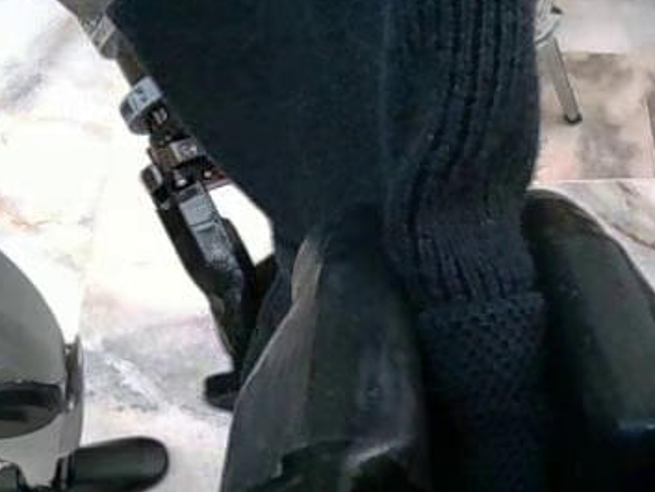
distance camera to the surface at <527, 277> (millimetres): 69
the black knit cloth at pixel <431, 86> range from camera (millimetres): 66
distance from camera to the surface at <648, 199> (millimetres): 1139
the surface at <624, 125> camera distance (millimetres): 1219
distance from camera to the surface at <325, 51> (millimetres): 104
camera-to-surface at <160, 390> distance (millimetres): 920
